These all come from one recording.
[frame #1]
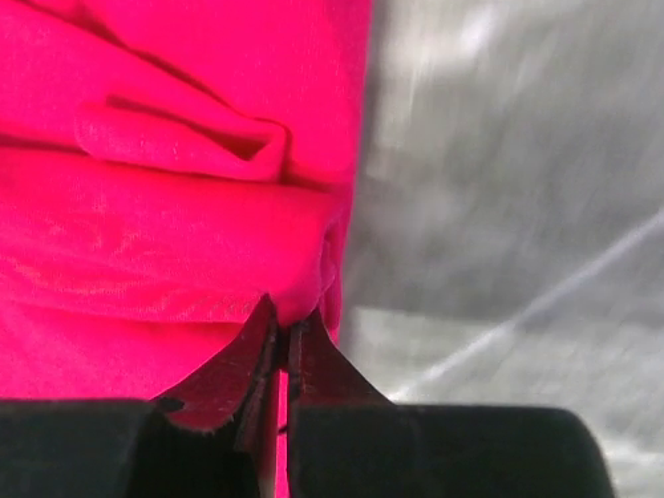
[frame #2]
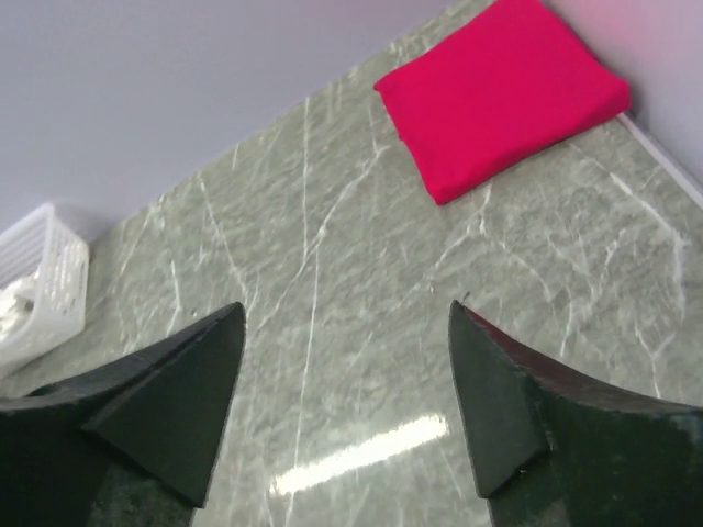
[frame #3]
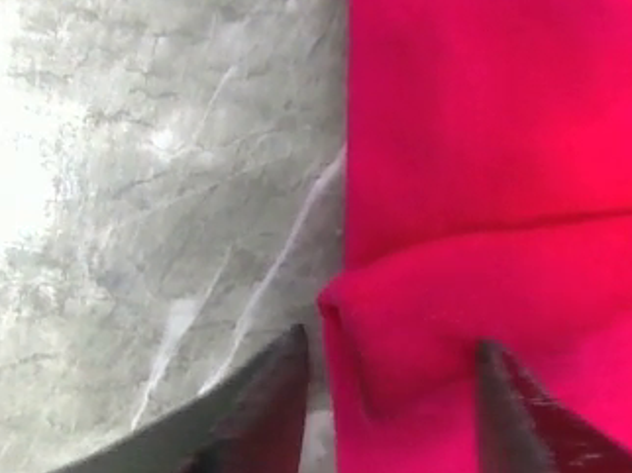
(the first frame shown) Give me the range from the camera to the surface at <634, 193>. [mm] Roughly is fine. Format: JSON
{"answer_mm": 114}
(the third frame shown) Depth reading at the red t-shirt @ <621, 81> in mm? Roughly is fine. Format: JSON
{"answer_mm": 164}
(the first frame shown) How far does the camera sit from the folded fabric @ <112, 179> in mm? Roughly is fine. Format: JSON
{"answer_mm": 124}
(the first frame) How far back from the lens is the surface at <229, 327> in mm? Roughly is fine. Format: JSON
{"answer_mm": 147}
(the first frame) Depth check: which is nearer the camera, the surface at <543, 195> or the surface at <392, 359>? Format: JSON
{"answer": "surface at <543, 195>"}
